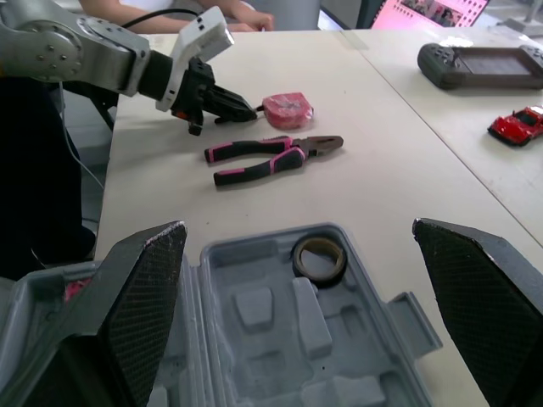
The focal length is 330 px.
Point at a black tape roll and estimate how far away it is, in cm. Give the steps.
Position in the image: (319, 245)
Opposite edges: (293, 262), (345, 262)
Apparent size = 345 - 293 = 52 px
Actual size ≈ 4.2 cm
Distance from the camera = focal length * actual size / apparent size = 330 * 4.2 / 52 = 26.7 cm
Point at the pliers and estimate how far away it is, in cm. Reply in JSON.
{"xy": [293, 152], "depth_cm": 35.2}
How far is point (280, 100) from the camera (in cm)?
42.2
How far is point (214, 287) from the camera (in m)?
0.252
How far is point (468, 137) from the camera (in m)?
0.413
